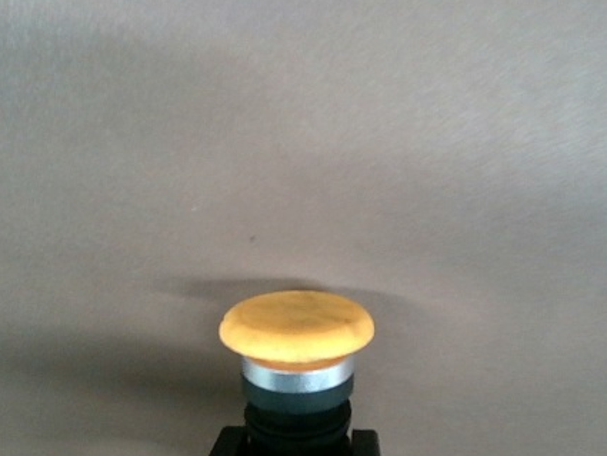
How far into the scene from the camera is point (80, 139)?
0.15m

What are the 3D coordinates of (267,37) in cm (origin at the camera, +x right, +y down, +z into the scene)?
(-0.9, -5.0, 15.1)

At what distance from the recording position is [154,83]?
15.3 cm

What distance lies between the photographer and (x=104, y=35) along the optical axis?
0.15 metres

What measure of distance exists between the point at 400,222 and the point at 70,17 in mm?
103

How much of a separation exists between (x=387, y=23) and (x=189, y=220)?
0.252 feet

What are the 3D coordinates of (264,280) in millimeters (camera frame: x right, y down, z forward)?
(-11, 16, 165)

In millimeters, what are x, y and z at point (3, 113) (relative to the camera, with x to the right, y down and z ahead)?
(-79, -30, 153)

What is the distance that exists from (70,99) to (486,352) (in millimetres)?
143

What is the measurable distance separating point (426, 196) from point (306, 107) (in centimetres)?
4.3

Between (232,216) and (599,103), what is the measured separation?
11.1 cm

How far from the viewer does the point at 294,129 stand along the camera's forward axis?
15.6 cm

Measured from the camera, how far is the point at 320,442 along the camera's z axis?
13.6 cm

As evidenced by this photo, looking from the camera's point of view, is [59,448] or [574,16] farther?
[59,448]

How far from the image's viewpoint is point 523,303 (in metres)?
0.17

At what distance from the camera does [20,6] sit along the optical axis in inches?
5.83

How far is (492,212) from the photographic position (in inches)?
6.43

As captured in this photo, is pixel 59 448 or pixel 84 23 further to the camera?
pixel 59 448

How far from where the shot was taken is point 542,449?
0.18 metres

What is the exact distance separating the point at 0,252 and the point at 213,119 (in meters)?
0.07
